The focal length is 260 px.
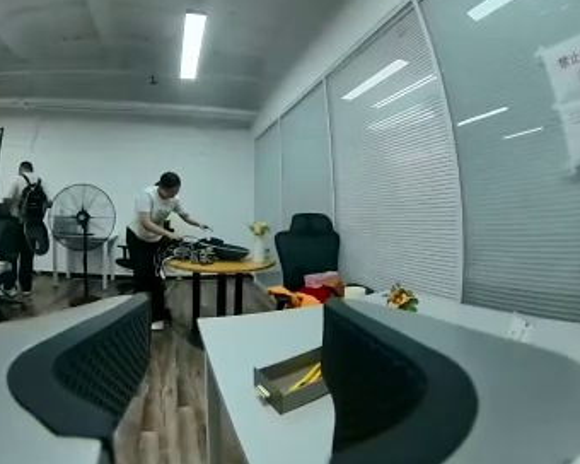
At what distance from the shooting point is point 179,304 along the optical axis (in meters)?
2.920

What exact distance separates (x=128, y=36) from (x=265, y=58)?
6.766 feet

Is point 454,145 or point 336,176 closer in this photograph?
point 454,145

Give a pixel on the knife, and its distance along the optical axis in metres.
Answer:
(306, 377), 0.583 metres

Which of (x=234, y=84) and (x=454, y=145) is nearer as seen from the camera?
(x=454, y=145)

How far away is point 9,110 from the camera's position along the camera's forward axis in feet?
7.955

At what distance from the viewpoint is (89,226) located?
2.444 meters

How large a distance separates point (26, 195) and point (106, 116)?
1.907m

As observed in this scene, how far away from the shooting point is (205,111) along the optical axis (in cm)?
334.0

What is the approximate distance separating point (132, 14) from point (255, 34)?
1.668 m

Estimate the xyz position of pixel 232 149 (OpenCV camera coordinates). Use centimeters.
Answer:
(-90.9, -132.8, 394.5)

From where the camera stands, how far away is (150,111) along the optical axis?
3175 mm

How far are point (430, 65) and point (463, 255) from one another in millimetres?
988

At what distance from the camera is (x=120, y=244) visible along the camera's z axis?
330.6 centimetres

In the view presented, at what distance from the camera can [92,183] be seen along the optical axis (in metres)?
3.126

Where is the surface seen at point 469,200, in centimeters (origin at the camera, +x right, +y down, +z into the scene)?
(85.8, -11.4, 114.4)

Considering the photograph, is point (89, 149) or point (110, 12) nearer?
point (110, 12)

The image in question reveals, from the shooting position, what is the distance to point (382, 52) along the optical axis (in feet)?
4.742
